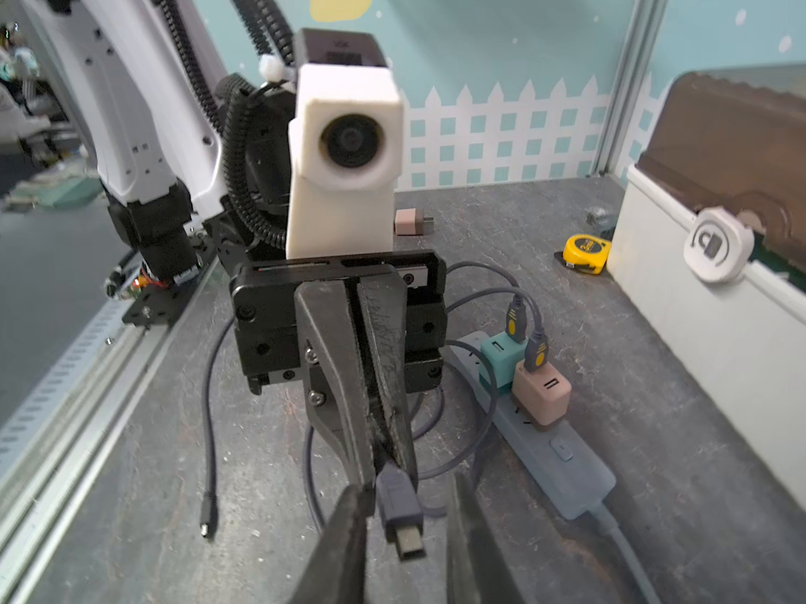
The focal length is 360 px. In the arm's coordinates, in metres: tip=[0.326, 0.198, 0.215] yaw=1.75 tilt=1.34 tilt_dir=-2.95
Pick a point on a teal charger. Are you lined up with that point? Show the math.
Teal charger: pixel (497, 357)
Spot straight below the gripper: (400, 513)
Error right in the picture ≈ 0.076 m
Error up in the picture ≈ 0.171 m
Picture right, in the arm's axes = (cos(yaw), sin(yaw)) = (cos(1.75), sin(1.75)) = (-0.178, 0.984)
Picture up, in the arm's axes = (-sin(yaw), cos(yaw)) = (-0.984, -0.178)
Move = error right · picture right + error up · picture up = 0.076 · (-0.178, 0.984) + 0.171 · (-0.984, -0.178) = (-0.182, 0.044) m
New position = tip + move = (0.326, 0.198) + (-0.182, 0.044) = (0.144, 0.242) m
Distance to move = √((-0.182)² + 0.044²) = 0.187 m
Lined up (within 0.02 m)? 0.187 ≥ 0.02, so no
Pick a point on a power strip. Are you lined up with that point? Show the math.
Power strip: pixel (550, 446)
Spot straight below the gripper: (400, 513)
Error right in the picture ≈ 0.114 m
Error up in the picture ≈ 0.120 m
Picture right, in the arm's axes = (cos(yaw), sin(yaw)) = (cos(1.75), sin(1.75)) = (-0.178, 0.984)
Picture up, in the arm's axes = (-sin(yaw), cos(yaw)) = (-0.984, -0.178)
Move = error right · picture right + error up · picture up = 0.114 · (-0.178, 0.984) + 0.120 · (-0.984, -0.178) = (-0.138, 0.091) m
New position = tip + move = (0.326, 0.198) + (-0.138, 0.091) = (0.188, 0.289) m
Distance to move = √((-0.138)² + 0.091²) = 0.165 m
Lined up (within 0.02 m)? 0.165 ≥ 0.02, so no
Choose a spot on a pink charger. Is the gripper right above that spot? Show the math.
Pink charger: pixel (542, 393)
Spot straight below the gripper: (400, 513)
Error right in the picture ≈ 0.104 m
Error up in the picture ≈ 0.135 m
Picture right, in the arm's axes = (cos(yaw), sin(yaw)) = (cos(1.75), sin(1.75)) = (-0.178, 0.984)
Picture up, in the arm's axes = (-sin(yaw), cos(yaw)) = (-0.984, -0.178)
Move = error right · picture right + error up · picture up = 0.104 · (-0.178, 0.984) + 0.135 · (-0.984, -0.178) = (-0.151, 0.078) m
New position = tip + move = (0.326, 0.198) + (-0.151, 0.078) = (0.175, 0.276) m
Distance to move = √((-0.151)² + 0.078²) = 0.170 m
Lined up (within 0.02 m)? 0.170 ≥ 0.02, so no
